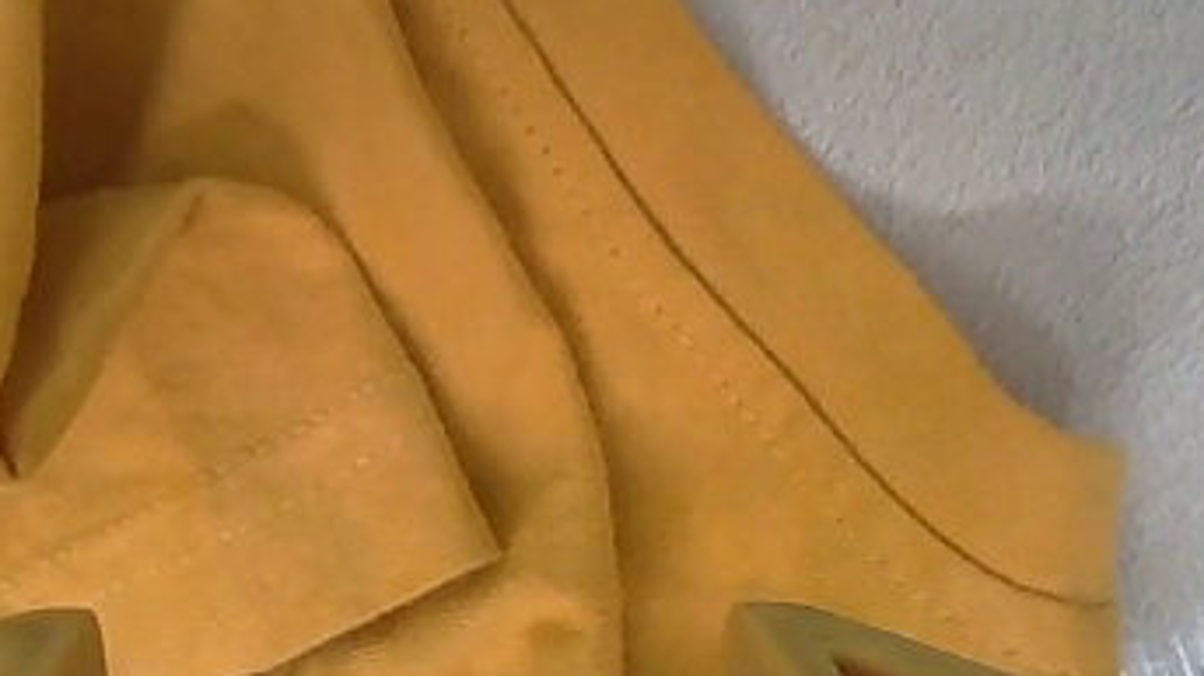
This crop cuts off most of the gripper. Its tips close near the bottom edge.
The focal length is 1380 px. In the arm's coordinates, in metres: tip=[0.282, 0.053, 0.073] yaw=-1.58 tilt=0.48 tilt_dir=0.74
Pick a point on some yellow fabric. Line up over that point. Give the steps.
Yellow fabric: pixel (5, 78)
Spot straight below the gripper: (593, 432)
Error right in the image ≈ -0.057 m
Error up in the image ≈ 0.037 m
Image right, in the arm's axes = (cos(yaw), sin(yaw)) = (cos(-1.58), sin(-1.58)) = (-0.009, -1.000)
Image up, in the arm's axes = (-sin(yaw), cos(yaw)) = (1.000, -0.009)
Move = error right * image right + error up * image up = -0.057 * (-0.009, -1.000) + 0.037 * (1.000, -0.009) = (0.038, 0.057) m
Goal = tip + move = (0.282, 0.053) + (0.038, 0.057) = (0.320, 0.110) m
Distance to move = sqrt(0.038^2 + 0.057^2) = 0.069 m
Already lined up (within 0.02 m)? 0.069 >= 0.02, so no
